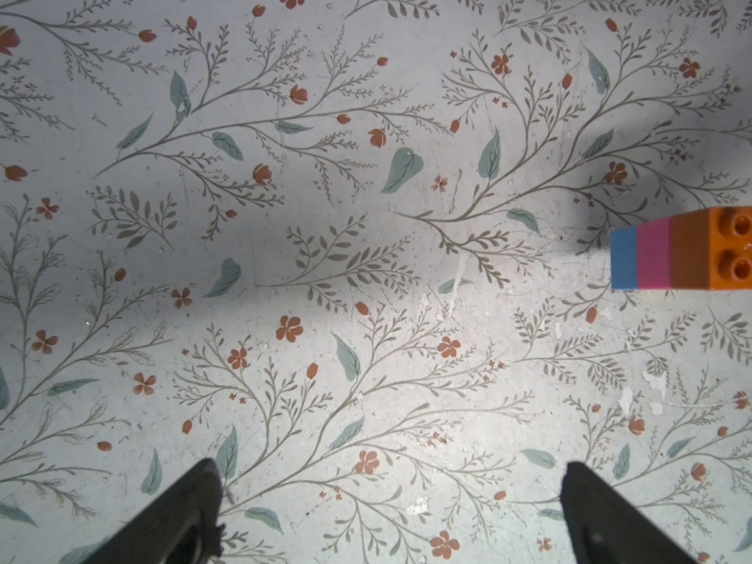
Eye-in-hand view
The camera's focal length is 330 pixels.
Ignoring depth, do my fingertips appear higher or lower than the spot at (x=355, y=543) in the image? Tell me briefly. The fingertips are higher in the image.
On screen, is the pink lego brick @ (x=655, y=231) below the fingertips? No.
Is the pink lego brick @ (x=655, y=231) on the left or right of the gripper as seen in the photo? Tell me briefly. The pink lego brick @ (x=655, y=231)? right.
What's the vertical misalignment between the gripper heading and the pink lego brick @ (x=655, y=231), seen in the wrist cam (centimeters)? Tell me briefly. Target offset 4.1 centimetres up.
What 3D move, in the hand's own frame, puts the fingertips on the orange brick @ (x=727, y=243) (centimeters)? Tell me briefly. 13.1 centimetres to the right, 4.5 centimetres up and 6.4 centimetres forward.
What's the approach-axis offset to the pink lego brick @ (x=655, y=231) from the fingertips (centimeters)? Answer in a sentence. That'd be 9.3 centimetres.
